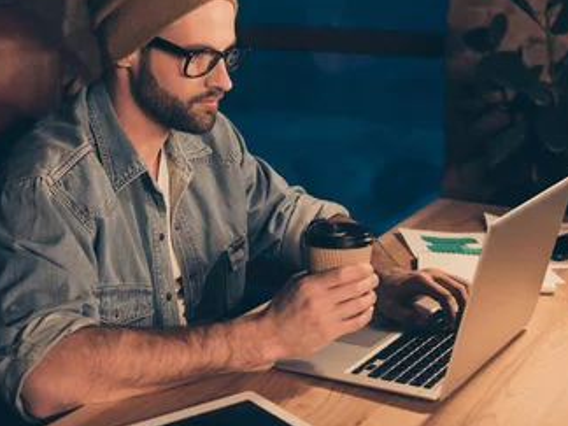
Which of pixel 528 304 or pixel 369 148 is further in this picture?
pixel 369 148

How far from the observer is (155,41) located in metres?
1.61

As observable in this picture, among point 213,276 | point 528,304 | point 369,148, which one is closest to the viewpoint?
point 528,304

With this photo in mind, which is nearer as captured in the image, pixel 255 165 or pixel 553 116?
pixel 255 165

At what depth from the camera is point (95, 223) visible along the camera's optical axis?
1.54 m

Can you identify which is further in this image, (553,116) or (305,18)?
(305,18)

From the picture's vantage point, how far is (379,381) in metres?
1.34

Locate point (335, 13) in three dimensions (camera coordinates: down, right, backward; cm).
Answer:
(-74, 19, -373)

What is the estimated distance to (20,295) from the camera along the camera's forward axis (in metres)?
1.36

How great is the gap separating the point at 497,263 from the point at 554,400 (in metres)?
0.20

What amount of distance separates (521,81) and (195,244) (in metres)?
1.49

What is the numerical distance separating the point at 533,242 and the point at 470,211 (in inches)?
32.0

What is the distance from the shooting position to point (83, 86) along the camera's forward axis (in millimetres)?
1759

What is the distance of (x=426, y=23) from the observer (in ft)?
11.7

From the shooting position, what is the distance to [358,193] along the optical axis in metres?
3.84

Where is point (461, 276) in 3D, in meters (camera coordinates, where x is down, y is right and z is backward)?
(0.11, 0.31, -1.76)

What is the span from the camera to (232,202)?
73.1 inches

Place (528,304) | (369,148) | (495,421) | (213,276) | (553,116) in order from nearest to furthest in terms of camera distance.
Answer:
1. (495,421)
2. (528,304)
3. (213,276)
4. (553,116)
5. (369,148)

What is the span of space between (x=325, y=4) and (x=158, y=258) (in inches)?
89.8

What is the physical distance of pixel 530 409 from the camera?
1284mm

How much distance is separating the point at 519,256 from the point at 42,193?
0.67 meters

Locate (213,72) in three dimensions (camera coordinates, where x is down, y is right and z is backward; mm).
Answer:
(-226, -114, -1634)

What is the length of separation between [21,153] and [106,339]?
35cm
